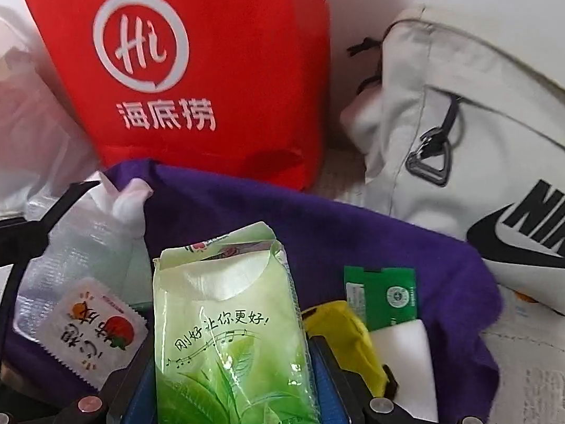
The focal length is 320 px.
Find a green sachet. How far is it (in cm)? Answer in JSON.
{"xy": [381, 296], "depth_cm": 21.0}
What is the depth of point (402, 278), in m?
0.213
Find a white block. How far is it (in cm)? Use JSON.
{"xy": [413, 364], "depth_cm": 13.9}
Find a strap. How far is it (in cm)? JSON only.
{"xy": [454, 115], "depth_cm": 16.2}
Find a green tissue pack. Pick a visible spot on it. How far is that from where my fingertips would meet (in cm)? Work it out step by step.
Where the fingertips would meet: at (238, 349), depth ~ 12.9 cm
Green tissue pack: at (234, 339), depth ~ 10.0 cm
Forward = object depth - fingertip depth = 10.0 - 12.9 = -2.9 cm
Right of the fingertips ~ -0.2 cm
Down from the fingertips ~ -1.1 cm
Straight-line distance = sqrt(forward**2 + right**2 + down**2) = sqrt((-2.9)**2 + (-0.2)**2 + (-1.1)**2) = 3.1 cm
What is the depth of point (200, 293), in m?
0.108
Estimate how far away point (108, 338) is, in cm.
20.4
